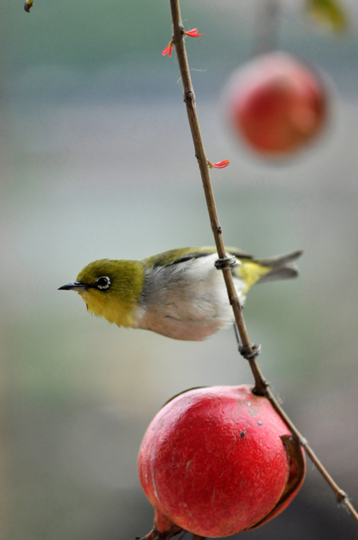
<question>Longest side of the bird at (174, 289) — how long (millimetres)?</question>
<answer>106 millimeters.</answer>
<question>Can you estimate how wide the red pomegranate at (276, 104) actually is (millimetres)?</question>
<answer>62 millimeters.</answer>
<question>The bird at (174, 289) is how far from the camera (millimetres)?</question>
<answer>304 millimeters.</answer>
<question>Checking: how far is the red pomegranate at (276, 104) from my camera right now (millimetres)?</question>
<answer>404 millimeters.</answer>
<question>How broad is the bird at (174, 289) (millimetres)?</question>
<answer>39 millimeters.</answer>
